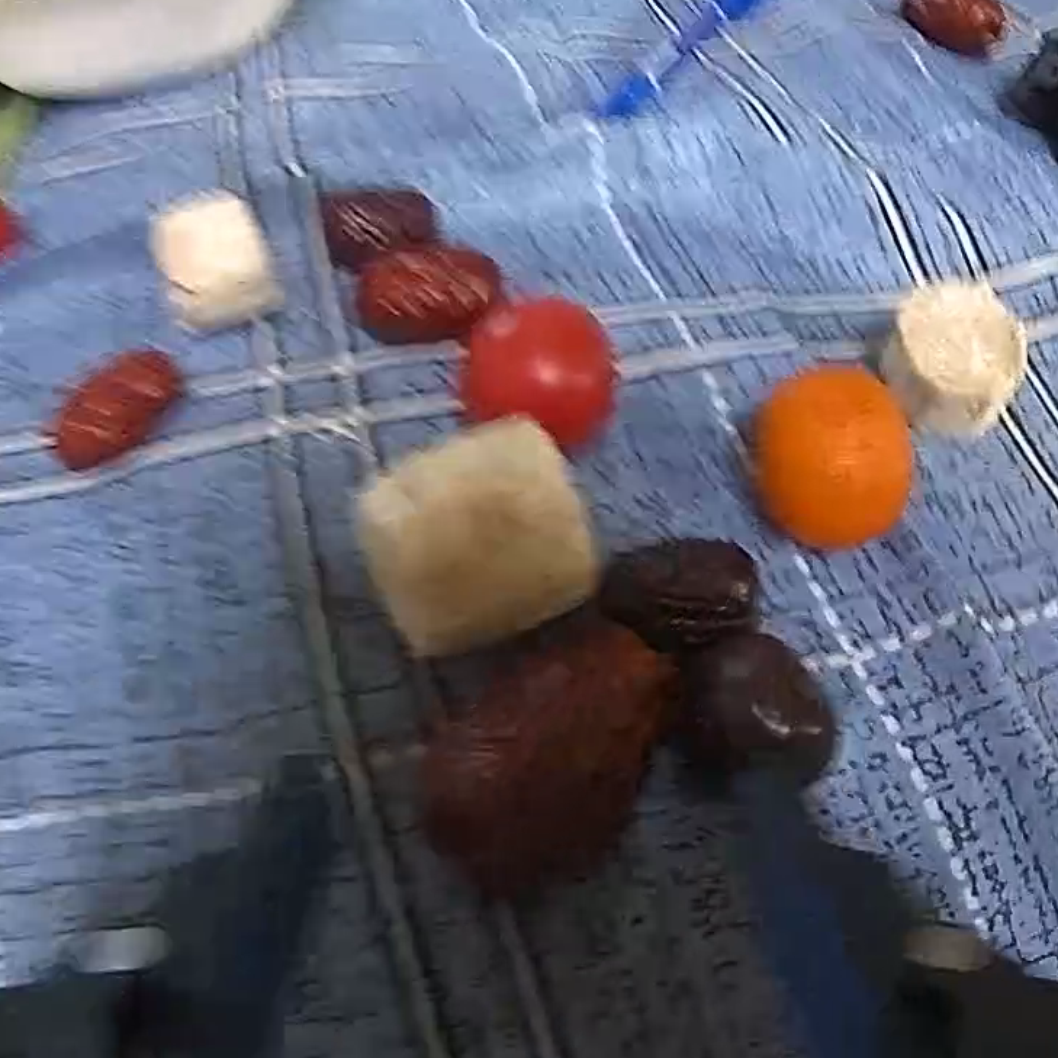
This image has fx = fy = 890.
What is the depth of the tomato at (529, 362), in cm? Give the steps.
Physical size ≈ 2.8 cm
Opposite edges: (467, 344), (615, 389)
Size in the image = √((615 − 467)² + (389 − 344)²) = 155 px
Depth = focal length × physical size / size in the image = 890 × 2.8 / 155 = 16.1 cm
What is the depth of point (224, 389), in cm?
17.7
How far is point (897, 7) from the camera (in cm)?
29.6
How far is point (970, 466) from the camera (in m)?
0.17
